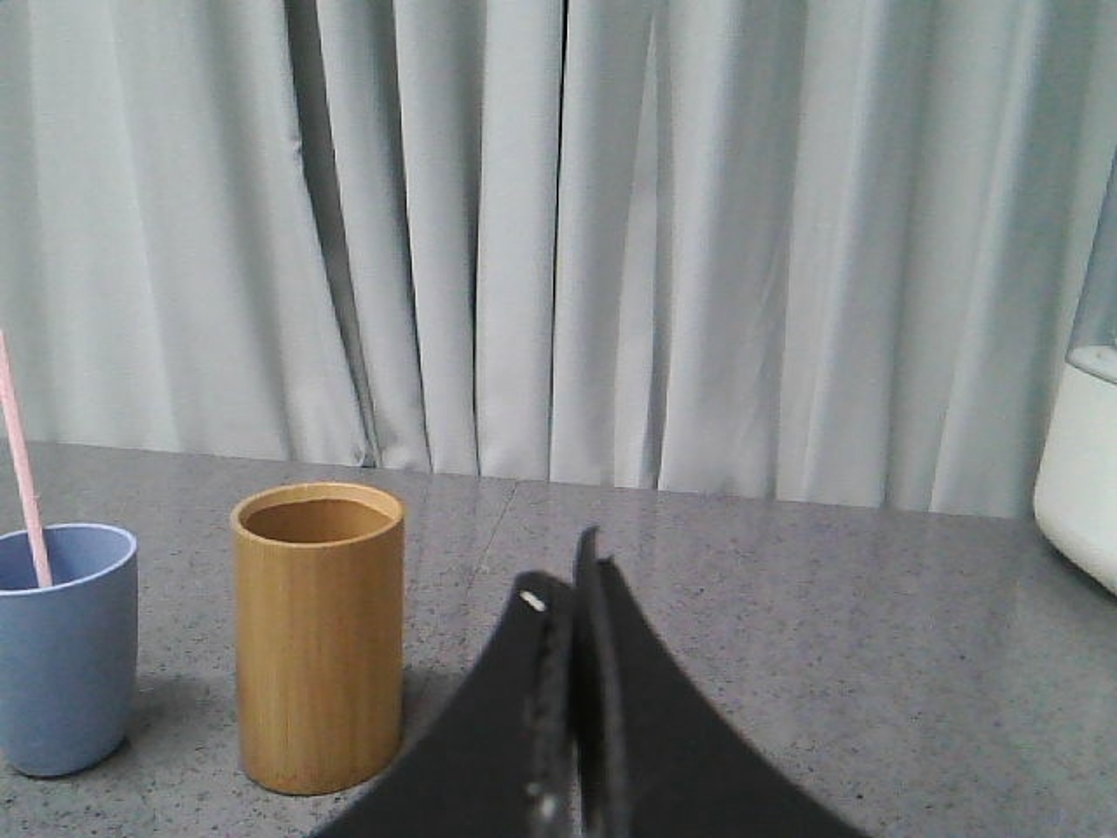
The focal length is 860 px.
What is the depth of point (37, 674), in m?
0.40
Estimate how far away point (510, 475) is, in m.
0.86
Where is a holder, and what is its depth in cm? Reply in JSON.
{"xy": [318, 634], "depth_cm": 39.5}
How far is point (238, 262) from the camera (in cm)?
83.4
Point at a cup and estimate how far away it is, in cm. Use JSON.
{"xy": [61, 648], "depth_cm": 39.7}
